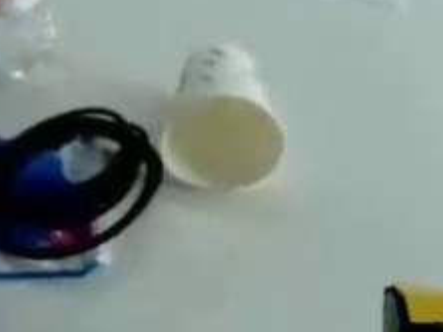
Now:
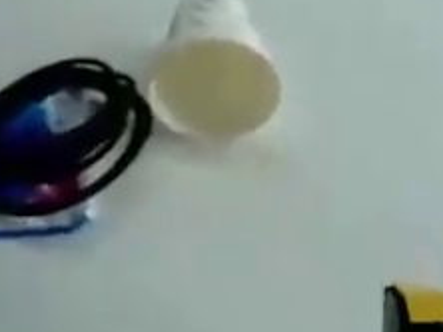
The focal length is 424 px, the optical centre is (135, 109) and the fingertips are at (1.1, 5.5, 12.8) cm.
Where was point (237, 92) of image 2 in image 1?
[243, 147]
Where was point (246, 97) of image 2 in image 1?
[252, 151]
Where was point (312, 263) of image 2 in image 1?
[315, 302]
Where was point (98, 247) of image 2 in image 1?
[112, 289]
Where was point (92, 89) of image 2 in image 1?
[105, 138]
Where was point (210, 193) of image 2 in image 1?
[218, 240]
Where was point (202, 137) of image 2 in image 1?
[211, 187]
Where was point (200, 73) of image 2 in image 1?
[208, 128]
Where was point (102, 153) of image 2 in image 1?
[115, 202]
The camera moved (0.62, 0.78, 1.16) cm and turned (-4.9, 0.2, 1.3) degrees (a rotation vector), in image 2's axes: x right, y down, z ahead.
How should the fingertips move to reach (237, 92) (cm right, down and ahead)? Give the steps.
Same point in image 1: (243, 147)
Lens distortion: too large to triangulate
Depth ≈ 22.0 cm
Right of the camera = (x - centre x) × depth / focal length = (237 - 135) × 22.0 / 424 = 5.3 cm
Down from the camera = (y - centre y) × depth / focal length = (92 - 109) × 22.0 / 424 = -0.9 cm
From the fingertips = (right, down, depth) - fingertips = (5.3, -0.9, 22.0) - (1.1, 5.5, 12.8) = (4.2, -6.4, 9.2) cm
Between the fingers? no
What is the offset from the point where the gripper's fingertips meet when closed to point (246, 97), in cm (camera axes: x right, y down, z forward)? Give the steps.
Same point in image 1: (252, 151)
Lens distortion: too large to triangulate
Depth ≈ 22.1 cm
Right of the camera = (x - centre x) × depth / focal length = (246 - 135) × 22.1 / 424 = 5.8 cm
Down from the camera = (y - centre y) × depth / focal length = (97 - 109) × 22.1 / 424 = -0.6 cm
From the fingertips = (right, down, depth) - fingertips = (5.8, -0.6, 22.1) - (1.1, 5.5, 12.8) = (4.7, -6.1, 9.3) cm
Between the fingers? no
